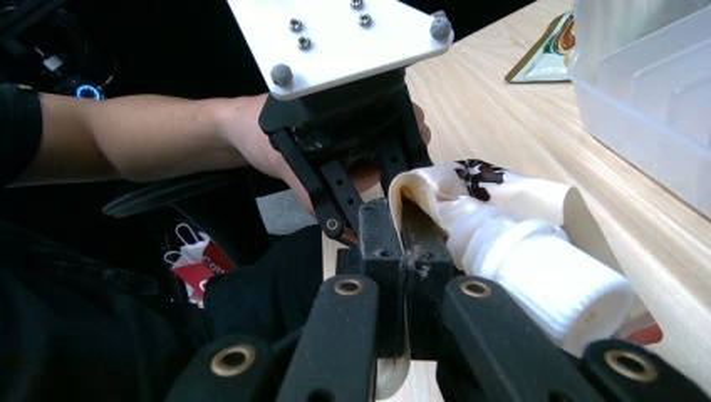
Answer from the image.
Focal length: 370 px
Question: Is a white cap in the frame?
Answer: Yes

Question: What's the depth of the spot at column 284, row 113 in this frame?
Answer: 170 millimetres

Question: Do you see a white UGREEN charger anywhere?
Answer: No

